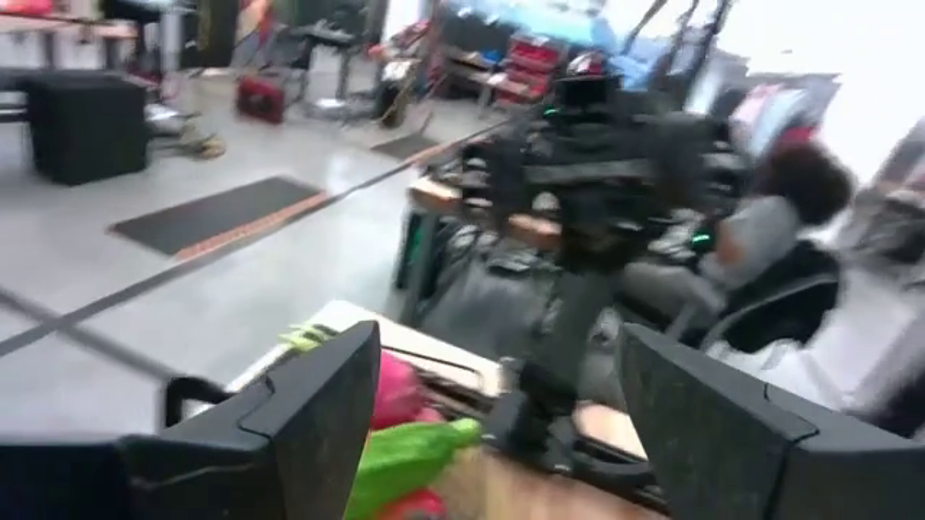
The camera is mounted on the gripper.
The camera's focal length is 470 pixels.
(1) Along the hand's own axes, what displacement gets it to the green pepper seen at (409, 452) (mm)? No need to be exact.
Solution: 65 mm to the left, then 271 mm down, then 265 mm forward
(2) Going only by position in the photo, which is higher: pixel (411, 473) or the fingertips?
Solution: the fingertips
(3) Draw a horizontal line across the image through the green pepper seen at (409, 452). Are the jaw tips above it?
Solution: yes
